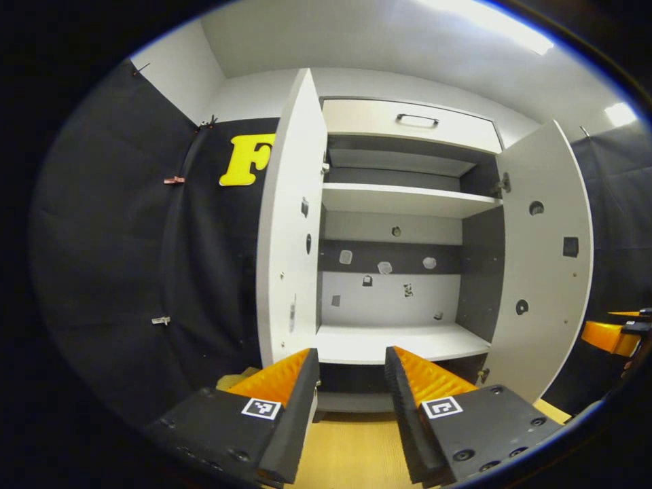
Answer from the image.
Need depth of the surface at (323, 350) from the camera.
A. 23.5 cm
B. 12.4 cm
A.
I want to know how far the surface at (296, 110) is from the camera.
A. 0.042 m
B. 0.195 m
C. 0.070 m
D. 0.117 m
D.
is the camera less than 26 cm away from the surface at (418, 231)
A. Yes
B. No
B.
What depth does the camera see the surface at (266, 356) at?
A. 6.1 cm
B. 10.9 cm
B.
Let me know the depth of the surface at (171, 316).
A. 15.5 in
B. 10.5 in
A.
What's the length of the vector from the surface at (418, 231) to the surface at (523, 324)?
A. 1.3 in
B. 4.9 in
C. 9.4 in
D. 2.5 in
C.
